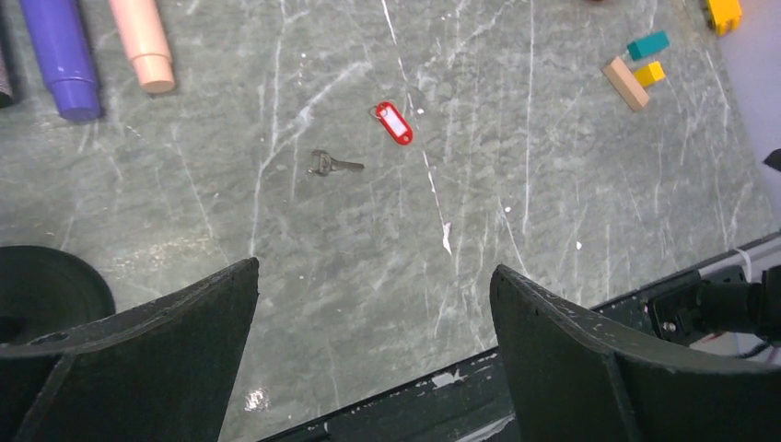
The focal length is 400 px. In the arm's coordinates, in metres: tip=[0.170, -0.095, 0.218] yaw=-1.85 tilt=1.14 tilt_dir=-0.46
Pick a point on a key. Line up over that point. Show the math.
Key: at (326, 165)
Where the gripper would land: (289, 291)
Offset right in the image ≈ 0.026 m
Offset up in the image ≈ 0.117 m
Image right, in the arm's axes = (cos(yaw), sin(yaw)) = (cos(-1.85), sin(-1.85)) = (-0.276, -0.961)
Image up, in the arm's axes = (-sin(yaw), cos(yaw)) = (0.961, -0.276)
Move = offset right × image right + offset up × image up = 0.026 × (-0.276, -0.961) + 0.117 × (0.961, -0.276) = (0.105, -0.057) m
New position = tip + move = (0.170, -0.095) + (0.105, -0.057) = (0.275, -0.152) m
Distance to move = √(0.105² + (-0.057)²) = 0.119 m
Lined up before moving (within 0.02 m)? 0.119 ≥ 0.02, so no
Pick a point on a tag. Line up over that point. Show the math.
Tag: at (389, 115)
Where the gripper would land: (289, 291)
Offset right in the image ≈ 0.085 m
Offset up in the image ≈ 0.176 m
Image right, in the arm's axes = (cos(yaw), sin(yaw)) = (cos(-1.85), sin(-1.85)) = (-0.276, -0.961)
Image up, in the arm's axes = (-sin(yaw), cos(yaw)) = (0.961, -0.276)
Move = offset right × image right + offset up × image up = 0.085 × (-0.276, -0.961) + 0.176 × (0.961, -0.276) = (0.146, -0.130) m
New position = tip + move = (0.170, -0.095) + (0.146, -0.130) = (0.316, -0.225) m
Distance to move = √(0.146² + (-0.130)²) = 0.195 m
Lined up before moving (within 0.02 m)? 0.195 ≥ 0.02, so no
